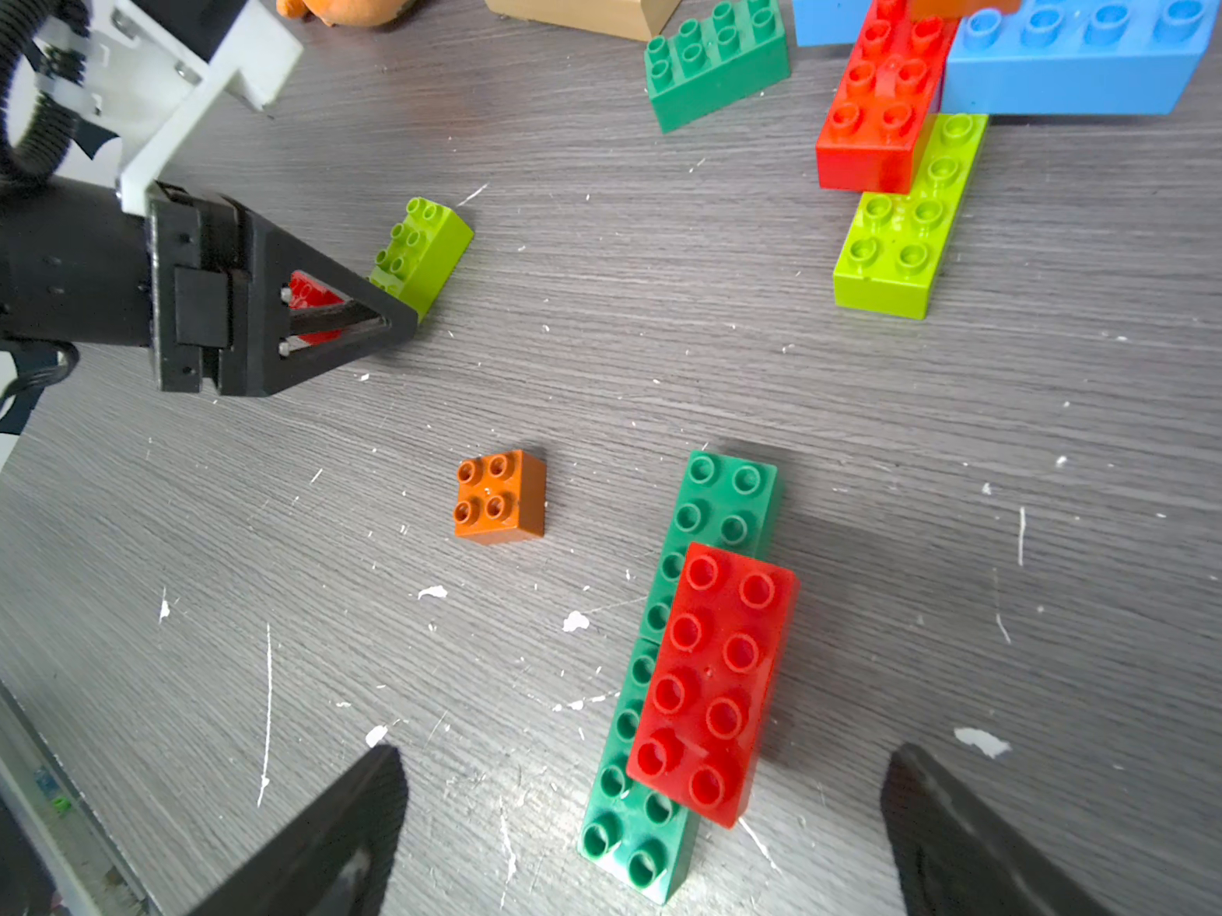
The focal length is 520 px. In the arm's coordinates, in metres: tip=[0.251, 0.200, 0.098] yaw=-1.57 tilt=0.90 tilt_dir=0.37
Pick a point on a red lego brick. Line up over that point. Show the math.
Red lego brick: pixel (693, 756)
Going straight down, the gripper lands at: (736, 742)
Gap right in the picture ≈ -0.012 m
Gap up in the picture ≈ -0.004 m
Picture right, in the arm's axes = (cos(yaw), sin(yaw)) = (cos(-1.57), sin(-1.57)) = (0.001, -1.000)
Picture up, in the arm's axes = (-sin(yaw), cos(yaw)) = (1.000, 0.001)
Move = gap right × picture right + gap up × picture up = -0.012 × (0.001, -1.000) + (-0.004) × (1.000, 0.001) = (-0.004, 0.012) m
New position = tip + move = (0.251, 0.200) + (-0.004, 0.012) = (0.247, 0.212) m
Length of the move = √((-0.004)² + 0.012²) = 0.013 m
Lined up before moving (within 0.02 m)? 0.013 < 0.02, so yes
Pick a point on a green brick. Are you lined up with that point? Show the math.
Green brick: pixel (901, 225)
Going straight down, the gripper lands at: (736, 742)
Gap right in the picture ≈ 0.061 m
Gap up in the picture ≈ 0.151 m
Picture right, in the arm's axes = (cos(yaw), sin(yaw)) = (cos(-1.57), sin(-1.57)) = (0.001, -1.000)
Picture up, in the arm's axes = (-sin(yaw), cos(yaw)) = (1.000, 0.001)
Move = gap right × picture right + gap up × picture up = 0.061 × (0.001, -1.000) + 0.151 × (1.000, 0.001) = (0.151, -0.061) m
New position = tip + move = (0.251, 0.200) + (0.151, -0.061) = (0.402, 0.139) m
Length of the move = √(0.151² + (-0.061)²) = 0.163 m
Lined up (within 0.02 m)? 0.163 ≥ 0.02, so no
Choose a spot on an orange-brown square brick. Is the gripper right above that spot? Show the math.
Orange-brown square brick: pixel (502, 484)
Going straight down, the gripper lands at: (736, 742)
Gap right in the picture ≈ -0.099 m
Gap up in the picture ≈ 0.084 m
Picture right, in the arm's axes = (cos(yaw), sin(yaw)) = (cos(-1.57), sin(-1.57)) = (0.001, -1.000)
Picture up, in the arm's axes = (-sin(yaw), cos(yaw)) = (1.000, 0.001)
Move = gap right × picture right + gap up × picture up = -0.099 × (0.001, -1.000) + 0.084 × (1.000, 0.001) = (0.084, 0.099) m
New position = tip + move = (0.251, 0.200) + (0.084, 0.099) = (0.335, 0.299) m
Length of the move = √(0.084² + 0.099²) = 0.130 m
Lined up (within 0.02 m)? 0.130 ≥ 0.02, so no
